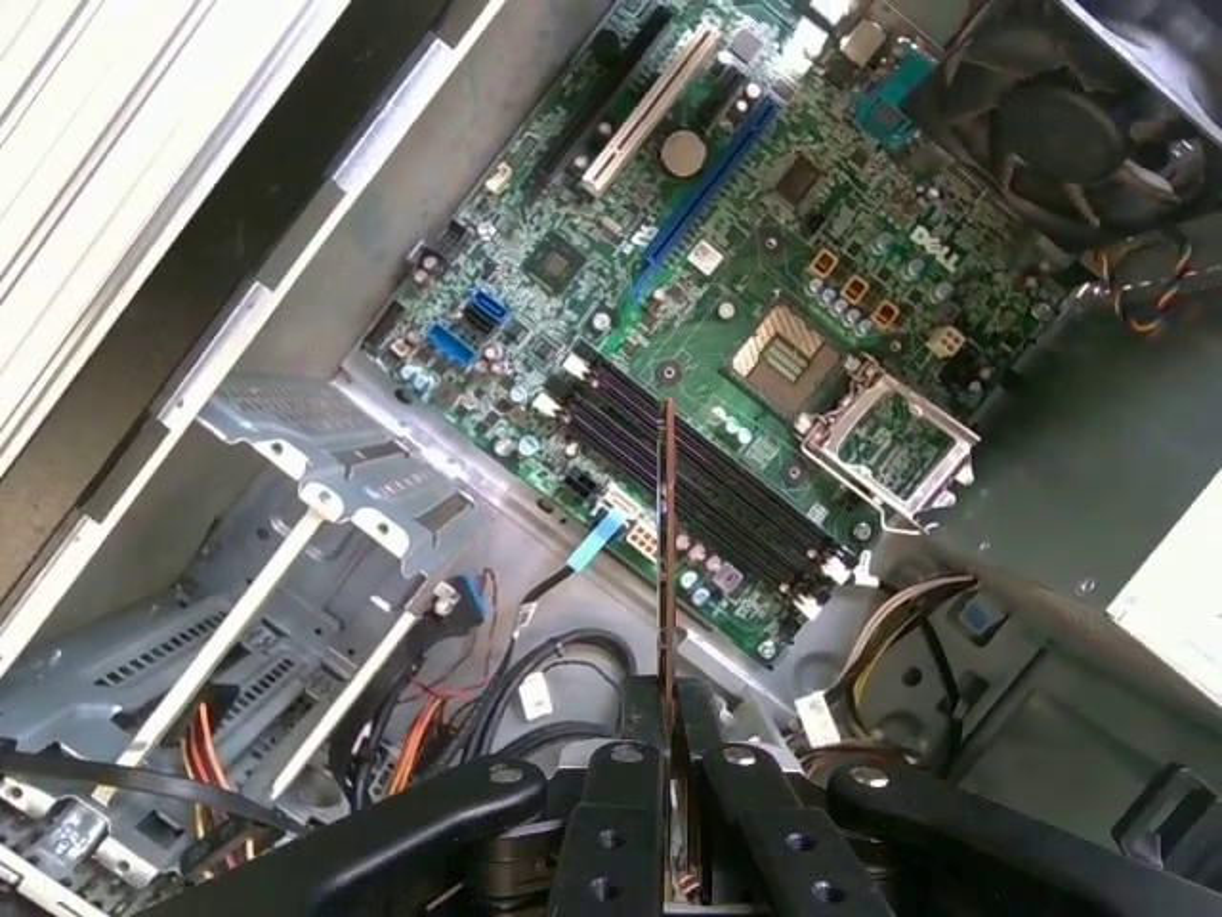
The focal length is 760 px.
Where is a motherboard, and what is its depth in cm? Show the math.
Position in the image: (718, 224)
Endpoints: (578, 519), (927, 50)
Size in the image = √((927 − 578)² + (519 − 50)²) = 585 px
Actual size ≈ 24.7 cm
Depth = focal length × actual size ÷ size in the image = 760 × 24.7 ÷ 585 = 32.1 cm
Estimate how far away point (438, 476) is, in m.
0.34
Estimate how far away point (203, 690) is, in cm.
24.5
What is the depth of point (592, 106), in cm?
33.0
